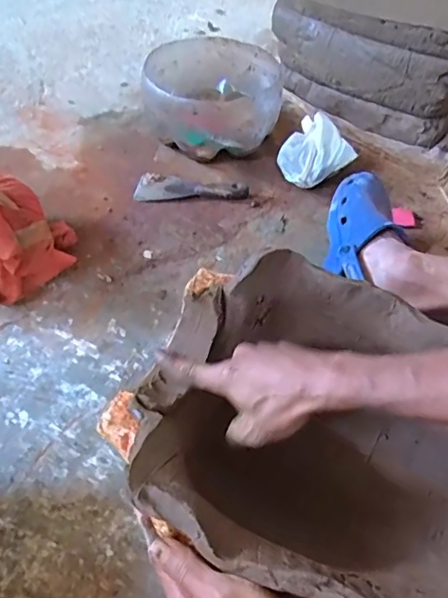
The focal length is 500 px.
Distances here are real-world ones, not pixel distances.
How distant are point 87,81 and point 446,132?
28.81 inches

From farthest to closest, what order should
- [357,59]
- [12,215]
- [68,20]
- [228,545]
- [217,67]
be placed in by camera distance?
[68,20] > [217,67] > [357,59] > [12,215] > [228,545]

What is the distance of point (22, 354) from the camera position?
2.088 feet

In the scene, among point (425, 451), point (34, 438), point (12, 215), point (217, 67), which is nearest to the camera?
point (425, 451)

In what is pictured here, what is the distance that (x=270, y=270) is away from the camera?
1.633 feet

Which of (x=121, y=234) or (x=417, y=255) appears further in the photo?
(x=121, y=234)

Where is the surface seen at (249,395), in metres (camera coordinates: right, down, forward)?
(0.022, 0.084, 0.437)

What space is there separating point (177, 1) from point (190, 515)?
4.558 ft

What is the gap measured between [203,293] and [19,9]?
120.3cm

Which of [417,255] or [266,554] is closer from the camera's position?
[266,554]

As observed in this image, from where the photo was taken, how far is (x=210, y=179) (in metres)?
0.879

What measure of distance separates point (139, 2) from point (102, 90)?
46.6 centimetres

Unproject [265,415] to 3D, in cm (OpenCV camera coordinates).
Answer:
(3.6, 9.8, 42.1)

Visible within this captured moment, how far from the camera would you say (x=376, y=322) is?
494mm

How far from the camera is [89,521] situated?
513mm

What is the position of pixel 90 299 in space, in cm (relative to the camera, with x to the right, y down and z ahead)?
(-18.1, 0.1, 69.3)

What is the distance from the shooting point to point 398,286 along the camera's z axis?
22.86 inches

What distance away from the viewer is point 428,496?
0.474 meters

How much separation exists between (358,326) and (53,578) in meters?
0.377

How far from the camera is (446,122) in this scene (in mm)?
885

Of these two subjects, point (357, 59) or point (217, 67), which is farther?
point (217, 67)

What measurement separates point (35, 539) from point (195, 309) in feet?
0.894

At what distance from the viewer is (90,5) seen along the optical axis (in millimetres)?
1285
